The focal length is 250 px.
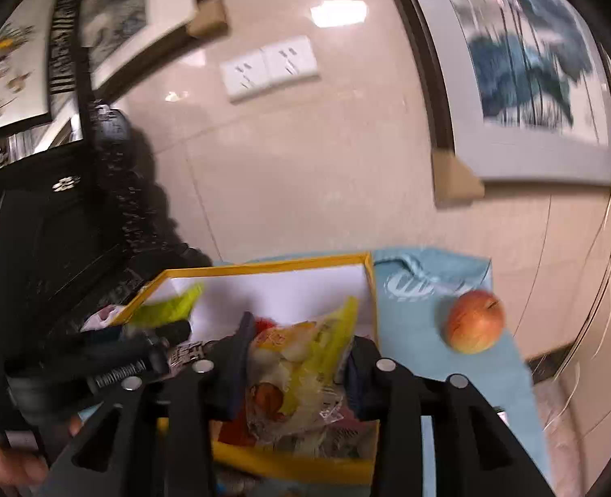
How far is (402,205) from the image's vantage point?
1.437 ft

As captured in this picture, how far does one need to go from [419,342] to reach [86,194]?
2.258ft

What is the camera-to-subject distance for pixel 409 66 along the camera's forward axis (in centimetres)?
31.8

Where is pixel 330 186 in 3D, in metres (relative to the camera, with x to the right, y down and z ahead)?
(0.046, -0.113, 0.447)

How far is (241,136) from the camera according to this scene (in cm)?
42.8

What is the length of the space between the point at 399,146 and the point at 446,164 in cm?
8.9

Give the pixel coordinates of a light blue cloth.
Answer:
[497,368]

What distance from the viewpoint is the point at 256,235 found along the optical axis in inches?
20.46

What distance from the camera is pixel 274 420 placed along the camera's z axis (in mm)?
88

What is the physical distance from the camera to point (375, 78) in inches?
13.45

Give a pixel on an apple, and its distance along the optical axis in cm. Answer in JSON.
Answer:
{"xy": [475, 321], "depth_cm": 21.9}

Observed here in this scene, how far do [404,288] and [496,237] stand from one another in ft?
0.855

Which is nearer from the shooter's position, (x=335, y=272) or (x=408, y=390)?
(x=408, y=390)

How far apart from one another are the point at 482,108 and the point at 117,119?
2.269ft

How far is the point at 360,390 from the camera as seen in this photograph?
0.231 ft

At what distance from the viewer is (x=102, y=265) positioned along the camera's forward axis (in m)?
0.422

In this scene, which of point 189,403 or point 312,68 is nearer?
point 189,403

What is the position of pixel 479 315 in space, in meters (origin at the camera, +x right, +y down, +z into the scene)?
(0.192, 0.072, 0.219)

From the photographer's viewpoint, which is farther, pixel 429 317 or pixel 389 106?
pixel 389 106
